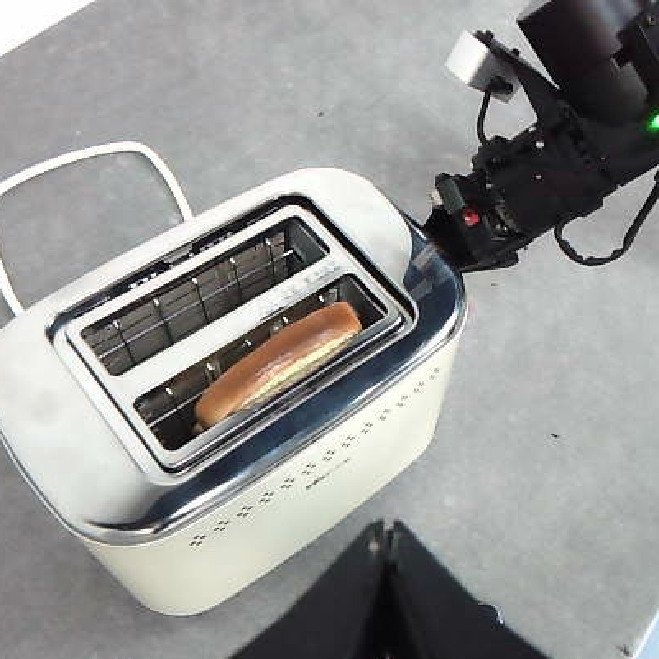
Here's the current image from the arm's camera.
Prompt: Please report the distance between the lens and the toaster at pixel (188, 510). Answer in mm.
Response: It's 349 millimetres away.

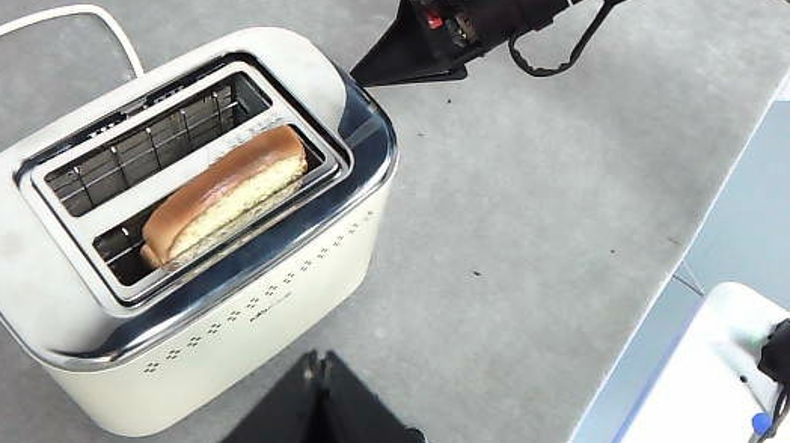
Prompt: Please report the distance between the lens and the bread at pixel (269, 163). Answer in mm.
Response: It's 391 millimetres away.

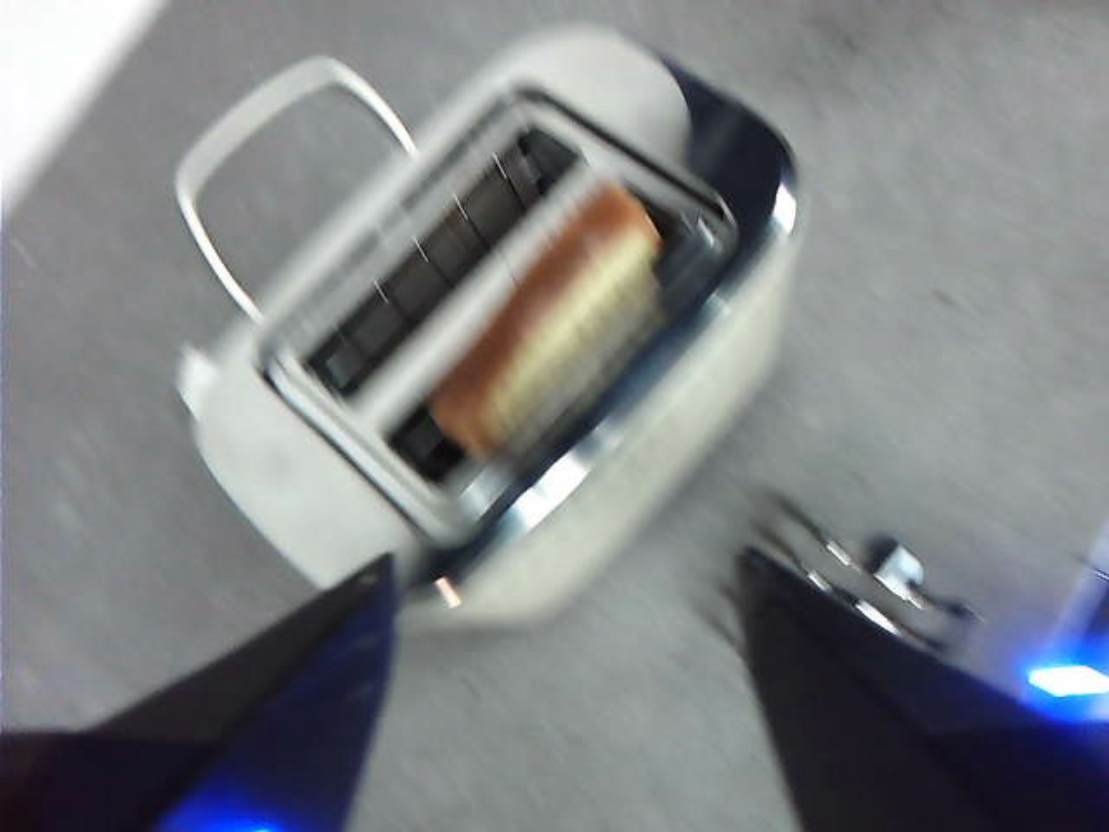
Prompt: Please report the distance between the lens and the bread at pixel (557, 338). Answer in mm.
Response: It's 287 millimetres away.

